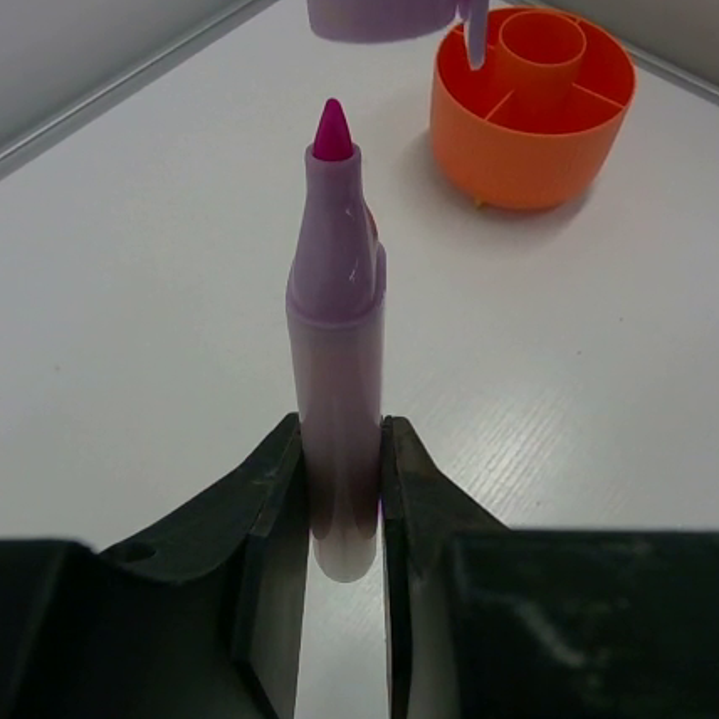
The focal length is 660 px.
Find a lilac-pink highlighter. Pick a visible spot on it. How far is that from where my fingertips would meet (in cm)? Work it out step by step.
Where the fingertips would meet: pixel (344, 428), depth ≈ 14.9 cm
Lilac-pink highlighter: pixel (335, 298), depth ≈ 9.3 cm
Forward = object depth - fingertip depth = 9.3 - 14.9 = -5.6 cm
Right of the fingertips ≈ 0.1 cm
Down from the fingertips ≈ -2.5 cm
Straight-line distance = √(forward² + right² + down²) = √((-5.6)² + 0.1² + (-2.5)²) = 6.1 cm
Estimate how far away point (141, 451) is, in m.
0.428
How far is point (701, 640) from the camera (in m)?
0.031
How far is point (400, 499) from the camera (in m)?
0.094
